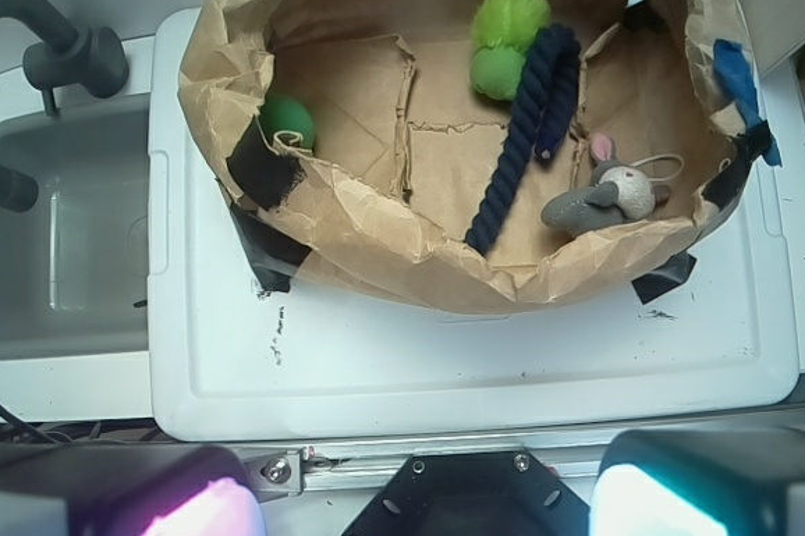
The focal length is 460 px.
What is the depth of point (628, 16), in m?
0.283
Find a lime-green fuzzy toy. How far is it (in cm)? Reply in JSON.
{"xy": [509, 20], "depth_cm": 25.2}
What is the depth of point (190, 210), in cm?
29.2
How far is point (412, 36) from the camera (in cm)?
29.6
